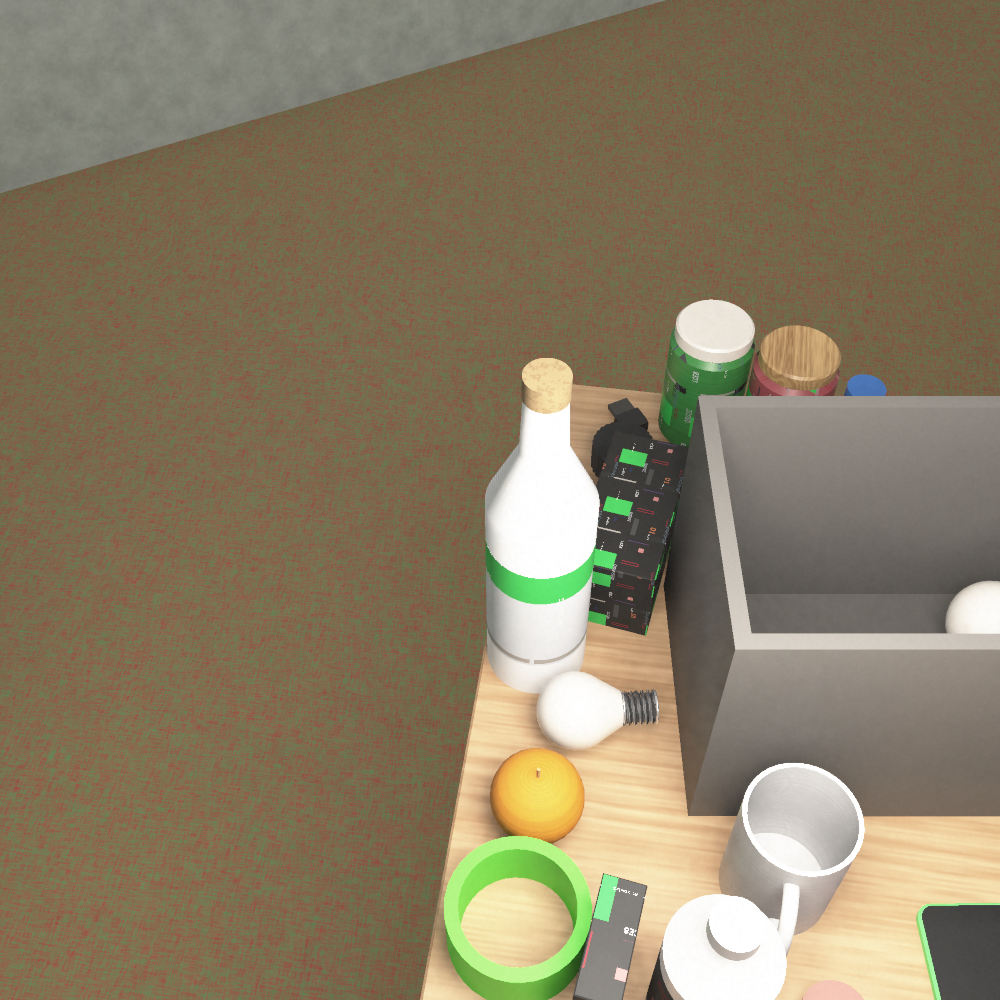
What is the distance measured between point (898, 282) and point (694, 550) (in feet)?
6.683

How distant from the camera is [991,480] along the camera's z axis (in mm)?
849

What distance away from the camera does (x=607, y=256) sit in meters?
2.692

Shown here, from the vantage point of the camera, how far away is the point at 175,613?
81.67 inches

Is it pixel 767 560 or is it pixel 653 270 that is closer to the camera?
pixel 767 560

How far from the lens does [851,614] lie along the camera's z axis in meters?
0.946

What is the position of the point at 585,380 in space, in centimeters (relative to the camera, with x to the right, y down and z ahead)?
(17.6, -24.6, 243.9)

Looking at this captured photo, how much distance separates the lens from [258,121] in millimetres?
3035

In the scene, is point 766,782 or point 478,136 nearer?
point 766,782

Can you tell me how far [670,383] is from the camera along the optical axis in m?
1.016

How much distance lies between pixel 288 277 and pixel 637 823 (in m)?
2.030

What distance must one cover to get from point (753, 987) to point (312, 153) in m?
2.632

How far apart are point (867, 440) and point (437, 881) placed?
46.59 inches

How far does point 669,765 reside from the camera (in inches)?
34.08

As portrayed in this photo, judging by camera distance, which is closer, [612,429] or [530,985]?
[530,985]

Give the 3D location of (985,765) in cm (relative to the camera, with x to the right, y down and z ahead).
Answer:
(32.0, 17.5, 78.0)

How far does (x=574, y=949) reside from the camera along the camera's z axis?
734 millimetres
